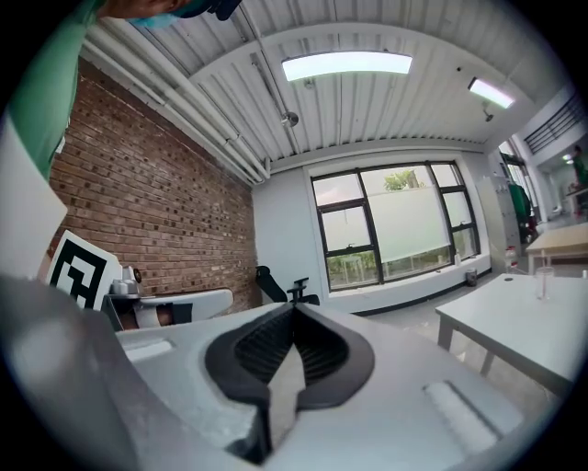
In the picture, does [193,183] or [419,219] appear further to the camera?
[419,219]

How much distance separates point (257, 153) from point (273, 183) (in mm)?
611

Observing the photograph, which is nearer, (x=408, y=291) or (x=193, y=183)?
(x=193, y=183)

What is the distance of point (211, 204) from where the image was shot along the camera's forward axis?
1.47 meters

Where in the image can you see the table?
(514, 330)

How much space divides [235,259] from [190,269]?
0.70m

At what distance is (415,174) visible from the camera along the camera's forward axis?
7.113 feet

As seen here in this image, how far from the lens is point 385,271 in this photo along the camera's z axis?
2.14m

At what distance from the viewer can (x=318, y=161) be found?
7.513 ft

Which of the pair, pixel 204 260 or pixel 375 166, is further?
pixel 375 166

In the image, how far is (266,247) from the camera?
7.695ft

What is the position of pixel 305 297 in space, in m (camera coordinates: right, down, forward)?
(0.151, 0.927, 1.939)

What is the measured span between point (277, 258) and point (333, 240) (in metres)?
1.04

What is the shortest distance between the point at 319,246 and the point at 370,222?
1.03 m

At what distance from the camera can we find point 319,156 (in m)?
2.20

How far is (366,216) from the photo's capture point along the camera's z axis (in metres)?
2.31

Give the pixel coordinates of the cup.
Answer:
[544,281]

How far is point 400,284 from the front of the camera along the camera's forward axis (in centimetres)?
182.0

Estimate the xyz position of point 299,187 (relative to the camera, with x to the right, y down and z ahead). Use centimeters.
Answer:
(6.6, -84.7, 236.8)
